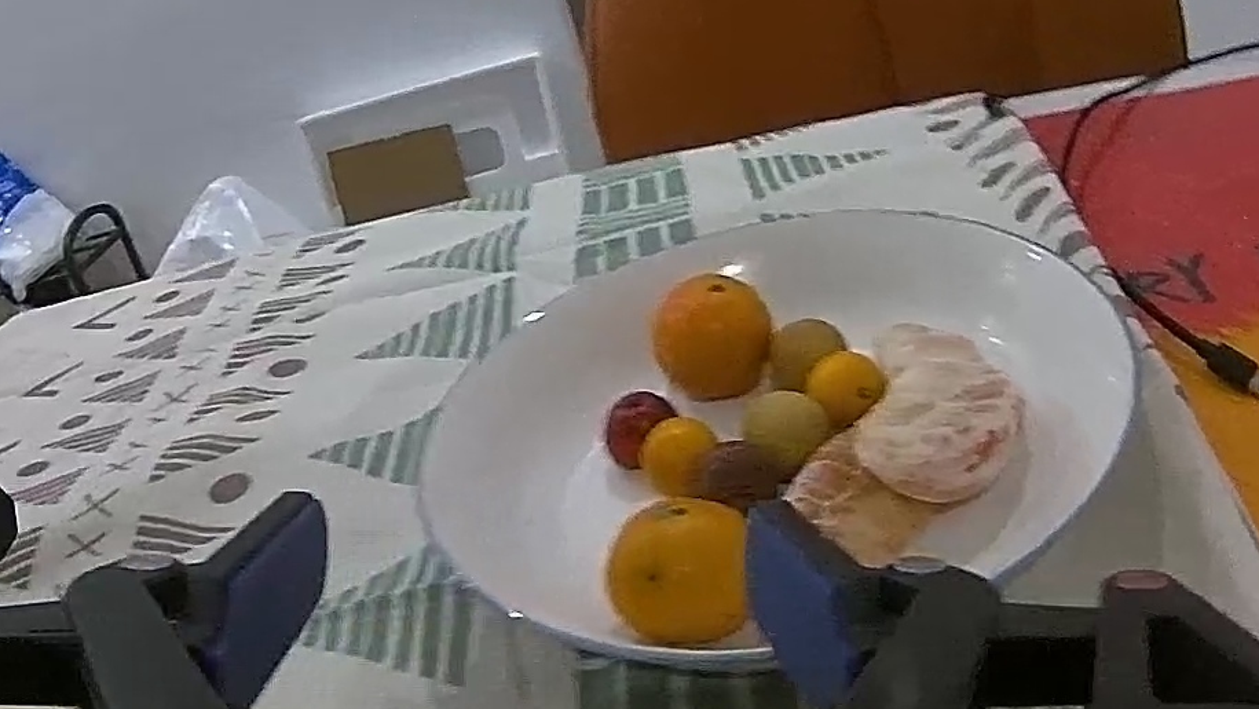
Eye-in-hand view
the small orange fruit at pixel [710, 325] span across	1.6 inches
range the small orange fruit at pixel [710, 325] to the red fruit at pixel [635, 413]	1.6 inches
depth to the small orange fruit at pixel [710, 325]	13.0 inches
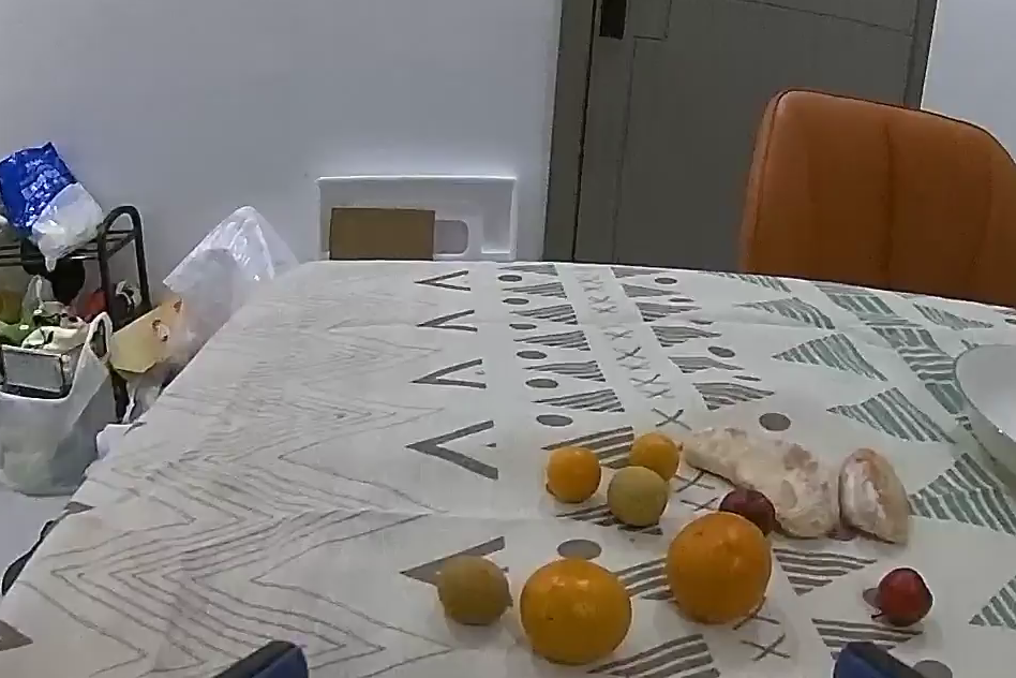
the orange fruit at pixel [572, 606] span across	1.5 inches
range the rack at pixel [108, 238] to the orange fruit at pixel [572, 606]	71.5 inches
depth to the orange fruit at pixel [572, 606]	10.6 inches
